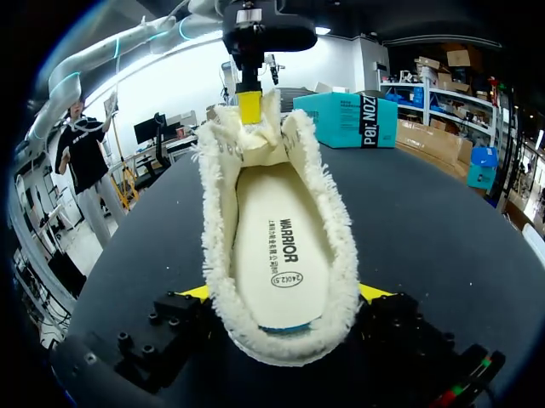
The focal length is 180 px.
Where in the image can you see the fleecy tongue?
(246, 135)

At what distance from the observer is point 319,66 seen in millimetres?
2329

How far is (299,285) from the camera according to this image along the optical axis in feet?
0.27

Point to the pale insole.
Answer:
[276, 247]

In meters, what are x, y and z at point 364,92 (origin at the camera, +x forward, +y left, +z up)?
(1.822, -1.107, 1.702)

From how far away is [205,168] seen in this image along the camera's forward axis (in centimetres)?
9.6

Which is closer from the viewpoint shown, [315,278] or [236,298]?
[236,298]

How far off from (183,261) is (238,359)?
4.00 inches

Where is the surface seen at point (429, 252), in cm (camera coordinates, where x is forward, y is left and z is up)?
(12.4, -13.6, -3.3)

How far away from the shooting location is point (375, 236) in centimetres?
15.0

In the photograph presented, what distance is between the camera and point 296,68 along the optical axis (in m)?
2.30

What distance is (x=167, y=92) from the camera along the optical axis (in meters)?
2.05

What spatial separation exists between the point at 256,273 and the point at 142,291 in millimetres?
117

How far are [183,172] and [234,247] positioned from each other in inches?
13.91

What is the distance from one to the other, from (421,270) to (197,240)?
207 millimetres

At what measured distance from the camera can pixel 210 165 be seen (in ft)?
0.32

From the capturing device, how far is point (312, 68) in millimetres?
2335

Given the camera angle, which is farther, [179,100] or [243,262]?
[179,100]

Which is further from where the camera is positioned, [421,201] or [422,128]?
[422,128]
